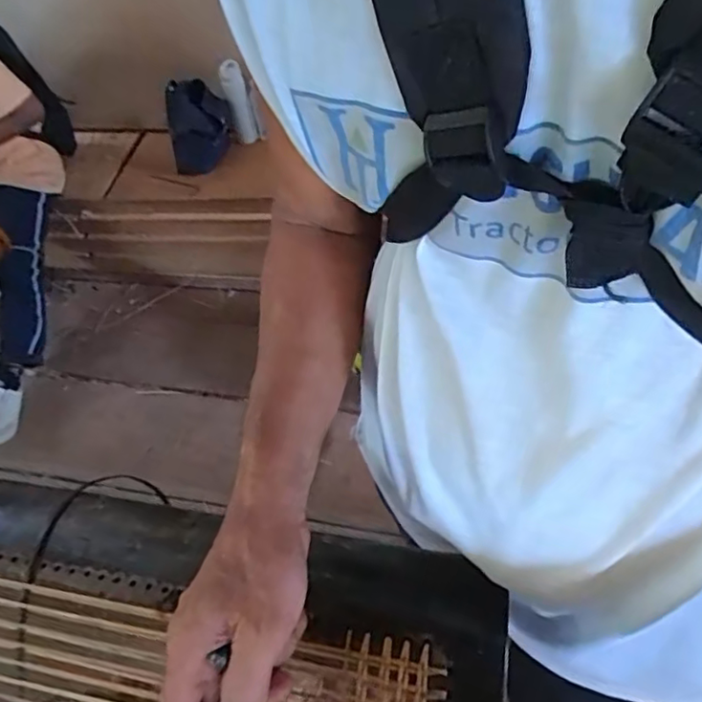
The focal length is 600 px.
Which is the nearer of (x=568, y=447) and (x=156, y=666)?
(x=568, y=447)

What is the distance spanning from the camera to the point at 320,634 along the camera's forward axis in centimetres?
39.9

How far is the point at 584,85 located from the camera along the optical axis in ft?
0.577

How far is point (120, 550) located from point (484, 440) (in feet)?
0.999

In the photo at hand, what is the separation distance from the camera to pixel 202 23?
78.88 inches

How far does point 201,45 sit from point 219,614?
2092 millimetres

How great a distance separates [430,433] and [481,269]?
0.366 ft

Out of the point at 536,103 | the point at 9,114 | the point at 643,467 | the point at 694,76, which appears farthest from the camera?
the point at 9,114

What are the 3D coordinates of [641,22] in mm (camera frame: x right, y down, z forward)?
(76, -87, 157)

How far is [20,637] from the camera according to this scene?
429 millimetres

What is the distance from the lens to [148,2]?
190.5cm

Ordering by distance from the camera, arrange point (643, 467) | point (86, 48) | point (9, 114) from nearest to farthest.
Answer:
point (643, 467), point (9, 114), point (86, 48)

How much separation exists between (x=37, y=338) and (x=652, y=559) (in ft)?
5.411

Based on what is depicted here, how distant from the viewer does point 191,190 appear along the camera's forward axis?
1.781 metres

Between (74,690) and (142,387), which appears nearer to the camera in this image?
(74,690)

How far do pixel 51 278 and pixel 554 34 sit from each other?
193.8cm

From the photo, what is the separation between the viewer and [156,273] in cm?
194.5

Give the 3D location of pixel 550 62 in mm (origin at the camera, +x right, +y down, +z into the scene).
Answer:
(61, -89, 184)

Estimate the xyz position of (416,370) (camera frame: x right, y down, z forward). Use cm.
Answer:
(3.7, 1.1, 33.8)

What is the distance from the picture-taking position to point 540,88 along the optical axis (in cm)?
19.1

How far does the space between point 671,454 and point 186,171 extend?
158.6cm

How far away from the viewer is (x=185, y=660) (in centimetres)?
32.8
